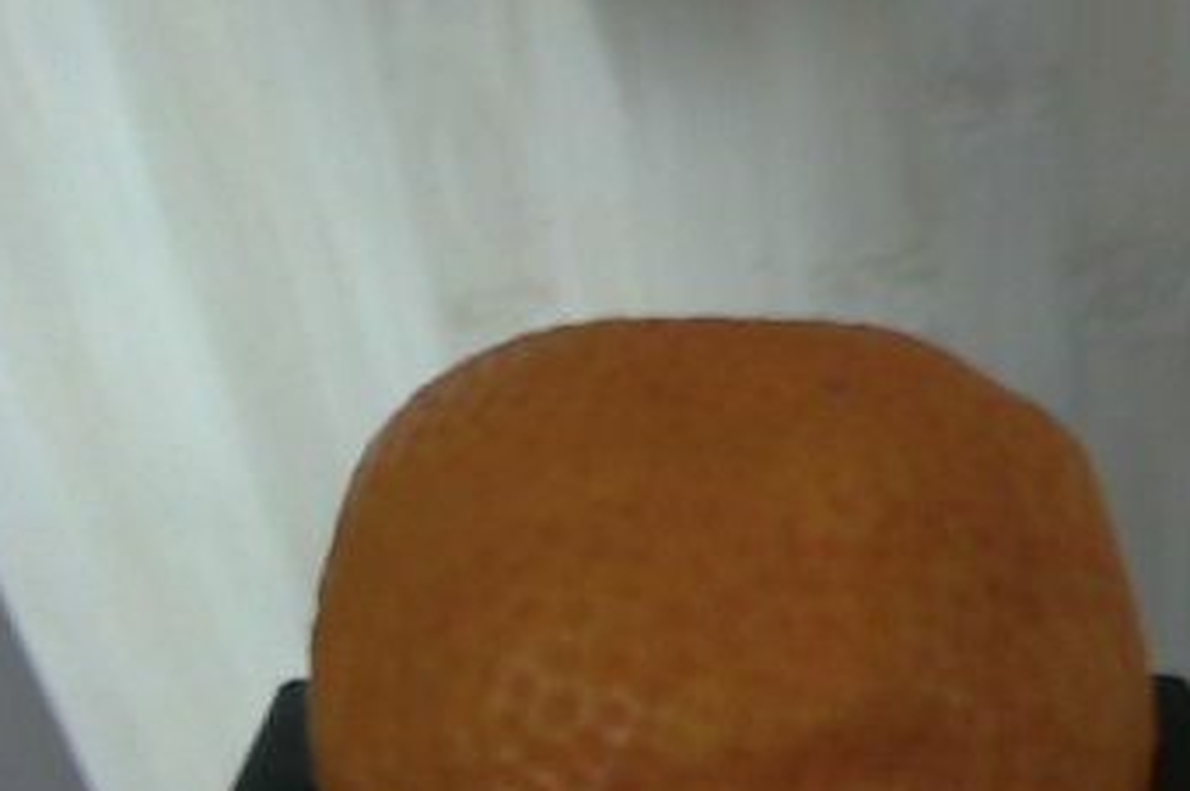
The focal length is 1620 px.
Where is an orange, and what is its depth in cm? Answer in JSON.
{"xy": [736, 680], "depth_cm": 11.5}
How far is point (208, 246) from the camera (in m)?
0.262
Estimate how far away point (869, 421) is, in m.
0.131
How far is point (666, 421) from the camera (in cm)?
13.1
